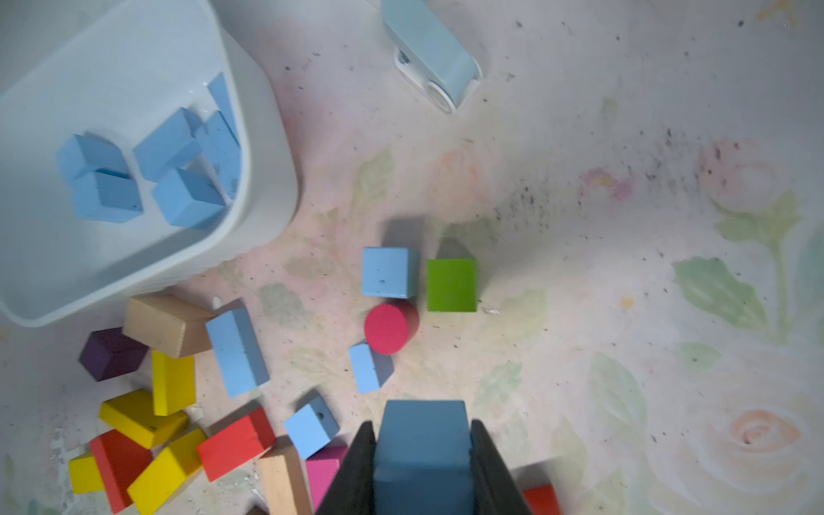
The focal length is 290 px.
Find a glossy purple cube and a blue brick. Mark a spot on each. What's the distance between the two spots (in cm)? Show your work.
Glossy purple cube: pixel (113, 355), depth ≈ 24.0 cm
Blue brick: pixel (230, 329), depth ≈ 22.9 cm
Gap across the image ≈ 10.7 cm
Depth gap = 24.0 − 22.9 = 1.1 cm
Distance = √(gap across the image² + depth gap²) = √(10.7² + 1.1²) = 10.8 cm
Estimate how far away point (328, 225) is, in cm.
22.5
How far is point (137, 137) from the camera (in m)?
0.272
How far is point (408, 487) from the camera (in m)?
0.075
